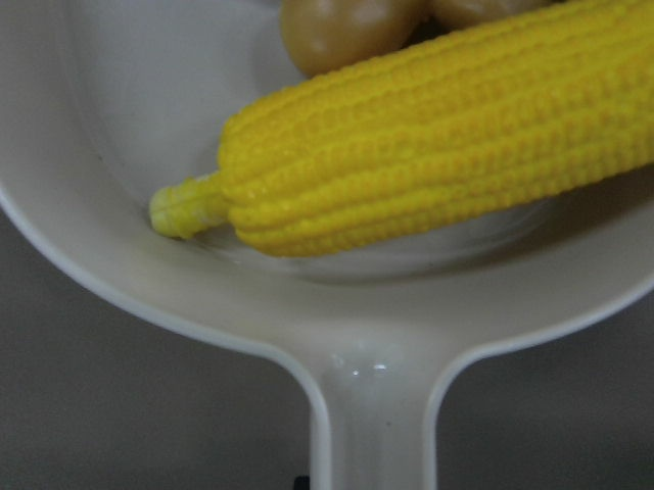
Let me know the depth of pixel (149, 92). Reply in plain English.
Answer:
The camera is 17.9 centimetres from pixel (149, 92).
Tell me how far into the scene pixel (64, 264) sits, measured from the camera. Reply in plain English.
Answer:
Roughly 11.9 centimetres from the viewpoint.
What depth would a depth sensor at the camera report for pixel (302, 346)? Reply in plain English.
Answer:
It's about 13.6 centimetres away.
